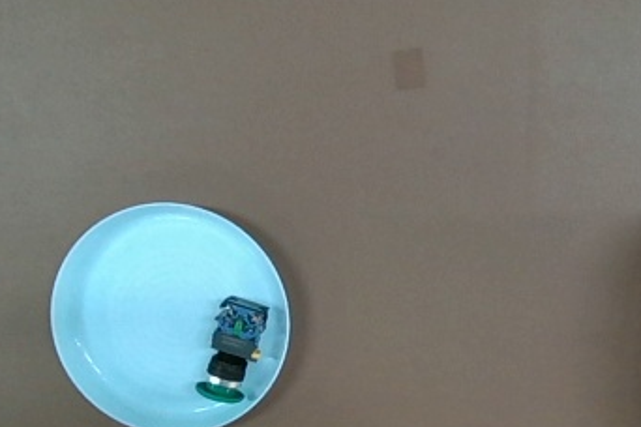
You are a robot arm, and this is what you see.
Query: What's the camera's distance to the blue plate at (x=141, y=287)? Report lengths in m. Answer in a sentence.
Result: The distance between the lens and the blue plate at (x=141, y=287) is 0.575 m.
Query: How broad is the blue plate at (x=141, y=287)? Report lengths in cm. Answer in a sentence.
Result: The width of the blue plate at (x=141, y=287) is 18.5 cm.
